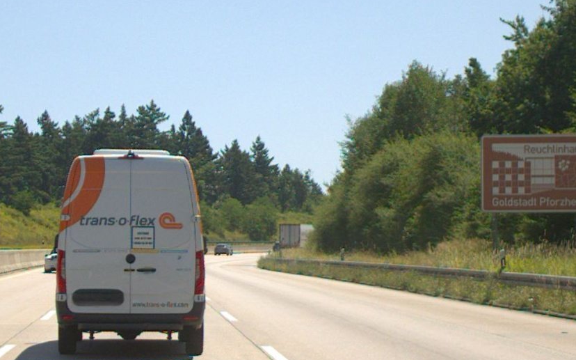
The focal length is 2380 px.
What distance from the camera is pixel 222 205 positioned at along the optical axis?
29.5m

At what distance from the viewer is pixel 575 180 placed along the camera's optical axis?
7477cm

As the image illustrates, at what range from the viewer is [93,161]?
29373mm

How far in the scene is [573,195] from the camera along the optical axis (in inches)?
2943

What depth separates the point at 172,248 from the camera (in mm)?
29273

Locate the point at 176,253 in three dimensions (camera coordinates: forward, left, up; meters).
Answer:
(29.31, 1.37, -0.90)

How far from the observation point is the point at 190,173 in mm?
29454

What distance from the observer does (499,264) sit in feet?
217

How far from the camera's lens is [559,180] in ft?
245

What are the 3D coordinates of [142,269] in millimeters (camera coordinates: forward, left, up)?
(29236, 1789, -1086)

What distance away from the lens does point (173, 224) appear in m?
29.3

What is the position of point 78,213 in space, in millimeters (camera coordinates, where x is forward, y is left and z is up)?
(29274, 2568, -405)
